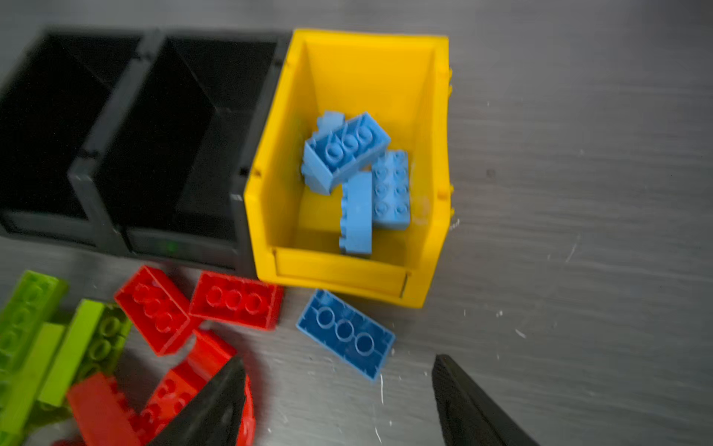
- which object is farther from the fingertips, the light-blue plastic brick at <338, 154> or the blue brick at <332, 322>? just the name please.
- The light-blue plastic brick.
- Work out the camera-relative left/right, up/down and forward/back move that takes the blue brick at <332, 322> to the spot where the yellow plastic bin at <384, 75> is.
- Right by 42 mm, up by 181 mm, forward by 29 mm.
